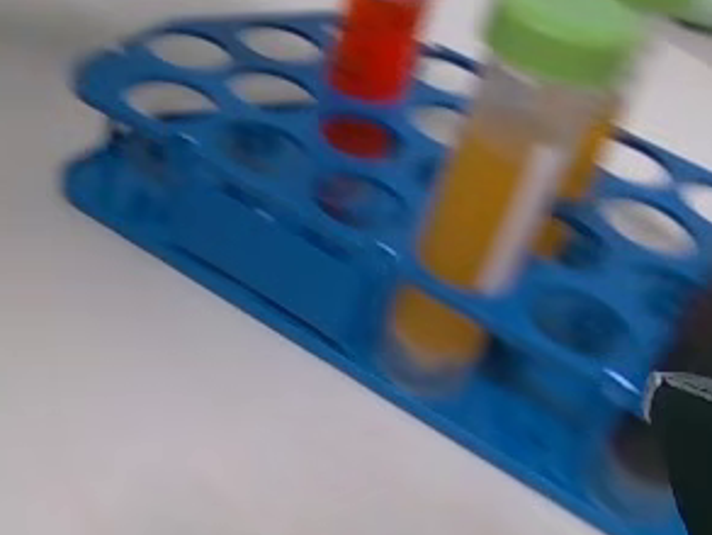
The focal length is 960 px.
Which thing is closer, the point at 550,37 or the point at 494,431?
the point at 550,37

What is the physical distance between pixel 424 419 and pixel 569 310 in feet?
0.16

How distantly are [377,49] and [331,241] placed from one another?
0.08m

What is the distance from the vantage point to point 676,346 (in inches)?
9.45

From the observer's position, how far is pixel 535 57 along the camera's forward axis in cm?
21.5

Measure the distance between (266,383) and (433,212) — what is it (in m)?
0.07

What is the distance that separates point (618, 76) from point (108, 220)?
16.3cm

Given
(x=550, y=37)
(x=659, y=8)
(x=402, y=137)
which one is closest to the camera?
(x=550, y=37)

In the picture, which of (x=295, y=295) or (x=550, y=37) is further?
(x=295, y=295)

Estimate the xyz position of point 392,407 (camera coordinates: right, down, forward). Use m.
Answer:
(0.010, 0.041, 0.284)

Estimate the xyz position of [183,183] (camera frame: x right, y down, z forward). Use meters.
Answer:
(-0.051, -0.024, 0.280)

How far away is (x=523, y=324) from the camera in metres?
0.25

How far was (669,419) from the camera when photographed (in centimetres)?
10.2

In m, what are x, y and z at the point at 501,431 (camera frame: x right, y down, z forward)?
(0.040, 0.046, 0.270)

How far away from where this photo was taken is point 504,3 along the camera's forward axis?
21.9 centimetres

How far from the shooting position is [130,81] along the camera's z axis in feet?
0.99

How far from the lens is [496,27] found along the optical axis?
22.0cm

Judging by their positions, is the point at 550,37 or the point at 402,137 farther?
the point at 402,137

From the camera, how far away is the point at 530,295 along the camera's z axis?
0.26 meters

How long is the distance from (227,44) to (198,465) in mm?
152

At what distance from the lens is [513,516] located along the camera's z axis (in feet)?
0.87

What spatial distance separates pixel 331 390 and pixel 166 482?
2.45 inches

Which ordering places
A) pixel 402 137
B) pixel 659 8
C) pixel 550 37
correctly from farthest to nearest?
pixel 402 137 > pixel 659 8 > pixel 550 37
